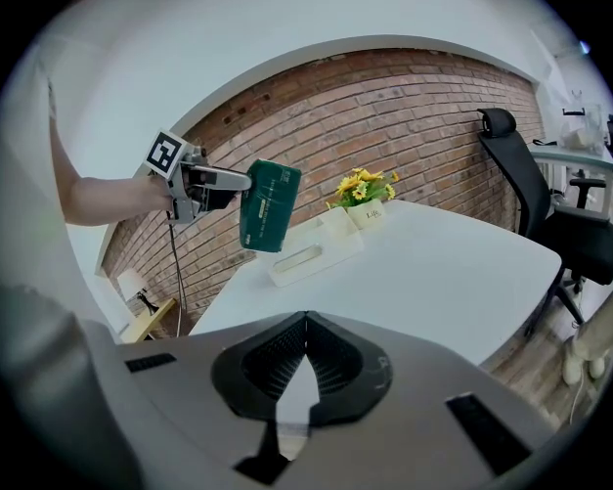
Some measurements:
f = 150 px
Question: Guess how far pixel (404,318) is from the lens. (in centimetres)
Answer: 15.9

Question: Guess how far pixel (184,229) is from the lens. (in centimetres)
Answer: 66.4

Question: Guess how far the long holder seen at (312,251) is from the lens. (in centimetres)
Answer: 33.5

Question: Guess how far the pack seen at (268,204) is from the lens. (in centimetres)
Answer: 23.6

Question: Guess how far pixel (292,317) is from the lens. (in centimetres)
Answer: 10.1

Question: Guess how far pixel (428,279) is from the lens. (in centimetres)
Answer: 18.7

